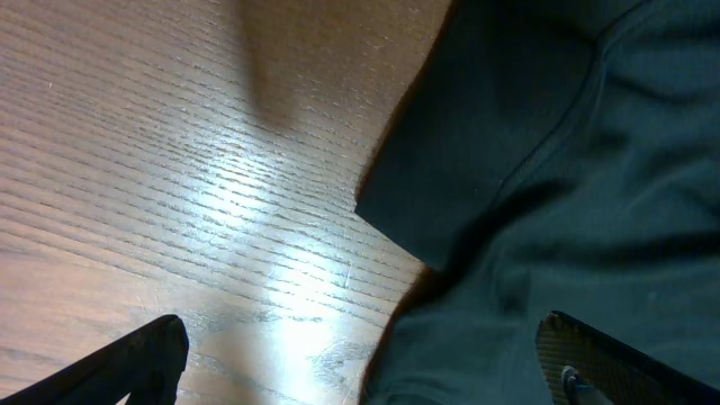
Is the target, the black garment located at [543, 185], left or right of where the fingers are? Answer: My answer: right.
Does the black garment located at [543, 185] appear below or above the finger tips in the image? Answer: In the image, the black garment located at [543, 185] is above the finger tips.
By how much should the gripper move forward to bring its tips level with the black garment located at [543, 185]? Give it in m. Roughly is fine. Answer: 0.10 m in the pointing direction.
